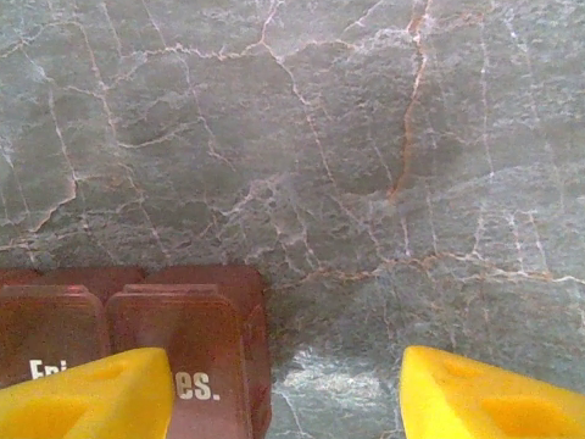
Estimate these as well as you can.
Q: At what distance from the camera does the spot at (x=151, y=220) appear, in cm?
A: It's roughly 11.4 cm from the lens.
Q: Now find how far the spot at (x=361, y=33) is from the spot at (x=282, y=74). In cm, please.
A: Roughly 1.9 cm in a straight line.
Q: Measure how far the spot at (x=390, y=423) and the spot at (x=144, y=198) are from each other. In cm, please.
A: They're about 7.8 cm apart.
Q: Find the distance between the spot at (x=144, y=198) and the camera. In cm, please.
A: It's roughly 11.3 cm from the lens.
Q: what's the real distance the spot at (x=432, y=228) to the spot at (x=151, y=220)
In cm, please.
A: Looks like 6.5 cm.
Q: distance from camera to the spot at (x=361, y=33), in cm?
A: That's 9.7 cm.
